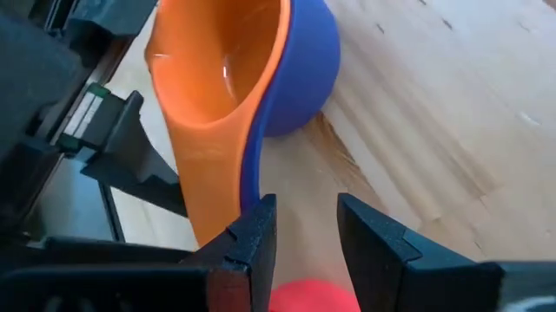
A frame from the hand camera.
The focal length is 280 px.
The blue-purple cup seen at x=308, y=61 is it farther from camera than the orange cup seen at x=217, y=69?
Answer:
no
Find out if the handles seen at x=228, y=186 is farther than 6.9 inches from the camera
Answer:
no
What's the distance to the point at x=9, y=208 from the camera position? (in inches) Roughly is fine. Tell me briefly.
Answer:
About 3 inches from the camera.
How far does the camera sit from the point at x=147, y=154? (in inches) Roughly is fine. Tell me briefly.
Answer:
About 5 inches.
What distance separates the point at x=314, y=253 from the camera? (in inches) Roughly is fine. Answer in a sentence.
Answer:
The point at x=314, y=253 sits about 6 inches away.
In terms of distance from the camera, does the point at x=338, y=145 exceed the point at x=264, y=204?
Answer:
yes
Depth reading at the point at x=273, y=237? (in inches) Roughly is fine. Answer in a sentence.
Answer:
The depth is 3 inches.
